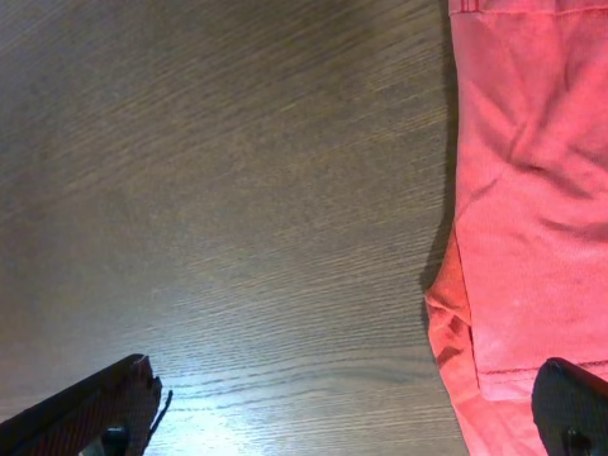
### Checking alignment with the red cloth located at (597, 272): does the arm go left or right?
Right.

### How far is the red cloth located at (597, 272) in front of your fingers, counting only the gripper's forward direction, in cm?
9.4 centimetres.

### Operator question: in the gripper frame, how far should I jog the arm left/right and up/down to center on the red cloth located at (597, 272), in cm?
Right: 11.8 centimetres / down: 2.8 centimetres.

